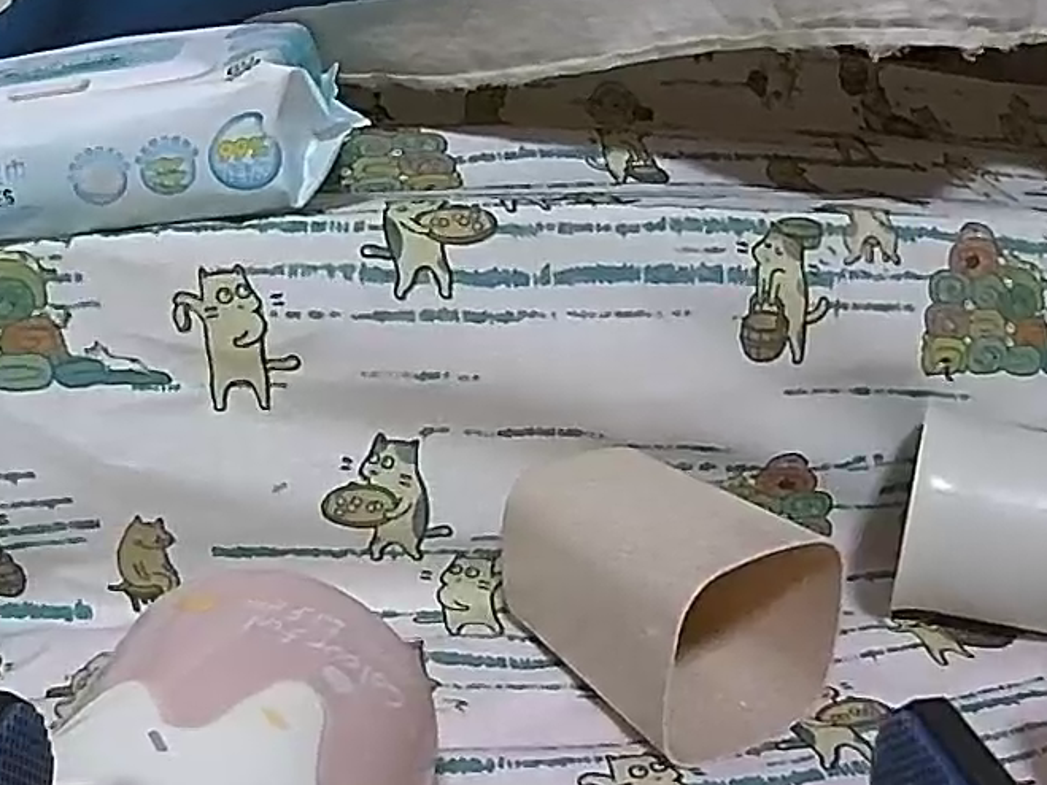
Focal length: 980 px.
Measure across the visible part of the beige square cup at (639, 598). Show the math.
True size ~ 12.0 cm
Edge pixels: (500, 533), (823, 684)
Size in the image = sqrt((823 - 500)**2 + (684 - 533)**2) = 357 px
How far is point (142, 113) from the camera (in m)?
0.30
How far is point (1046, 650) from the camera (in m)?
0.31
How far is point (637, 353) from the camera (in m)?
0.34
